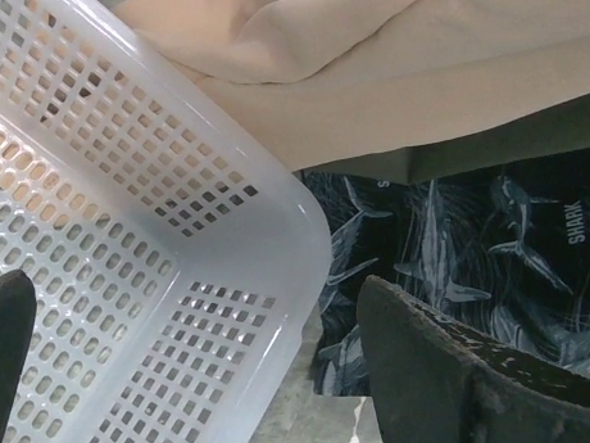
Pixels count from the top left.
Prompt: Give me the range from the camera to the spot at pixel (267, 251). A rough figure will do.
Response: 29 centimetres

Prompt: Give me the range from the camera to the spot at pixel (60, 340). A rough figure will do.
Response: 30 centimetres

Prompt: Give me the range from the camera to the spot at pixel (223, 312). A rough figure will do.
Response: 30 centimetres

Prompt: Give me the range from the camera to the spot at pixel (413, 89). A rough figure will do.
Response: 19 centimetres

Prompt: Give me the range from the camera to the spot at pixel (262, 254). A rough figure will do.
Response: 29 centimetres

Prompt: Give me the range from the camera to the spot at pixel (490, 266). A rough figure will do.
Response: 34 centimetres

